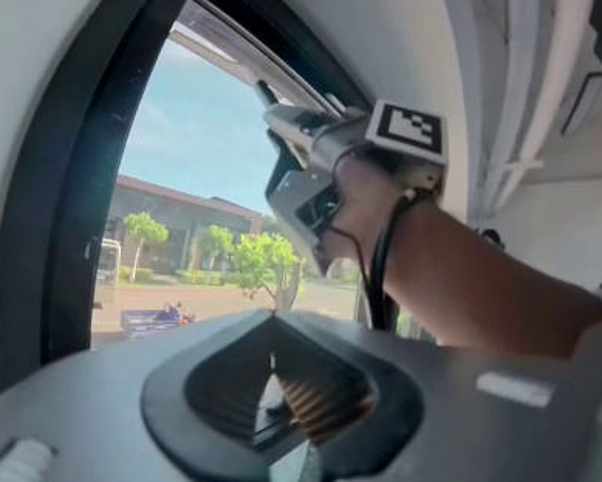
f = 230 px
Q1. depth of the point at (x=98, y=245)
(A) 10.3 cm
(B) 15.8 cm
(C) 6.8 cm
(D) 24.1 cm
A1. B

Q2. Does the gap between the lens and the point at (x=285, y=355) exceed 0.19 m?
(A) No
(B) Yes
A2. A

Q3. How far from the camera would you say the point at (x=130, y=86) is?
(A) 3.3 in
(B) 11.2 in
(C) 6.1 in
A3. C

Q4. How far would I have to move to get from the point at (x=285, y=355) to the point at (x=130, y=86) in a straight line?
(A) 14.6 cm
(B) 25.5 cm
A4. B

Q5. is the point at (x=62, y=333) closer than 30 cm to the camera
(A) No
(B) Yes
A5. B

